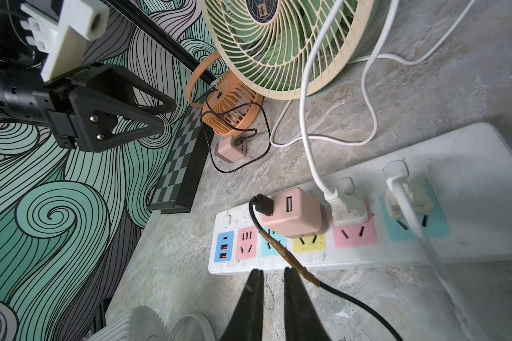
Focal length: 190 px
In the wrist camera image, what side-to-side and up-down translation aligns the tool tip with the power strip at 464,165? Measure in centimeters.
Right by 13.5cm and up by 3.0cm
From the fingertips, how far forward (along the gripper axis) is the power strip at 464,165? Measure in centimeters.
5.9cm
